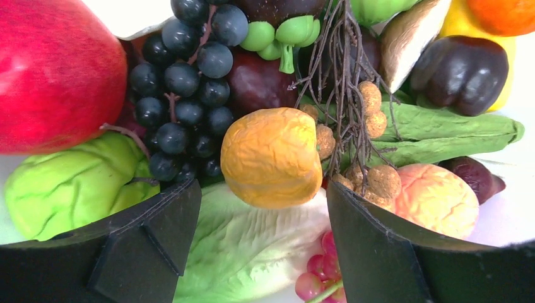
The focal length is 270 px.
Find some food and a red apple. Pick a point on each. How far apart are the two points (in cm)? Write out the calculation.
Food: pixel (271, 154), depth ≈ 13.9 cm
Red apple: pixel (53, 69), depth ≈ 9.7 cm
Difference across the image ≈ 8.3 cm
Depth difference = 13.9 - 9.7 = 4.2 cm
Total distance = sqrt(difference across the image^2 + depth difference^2) = sqrt(8.3^2 + 4.2^2) = 9.3 cm
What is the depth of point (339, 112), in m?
0.184
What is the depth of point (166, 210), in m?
0.104
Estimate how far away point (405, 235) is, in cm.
7.5
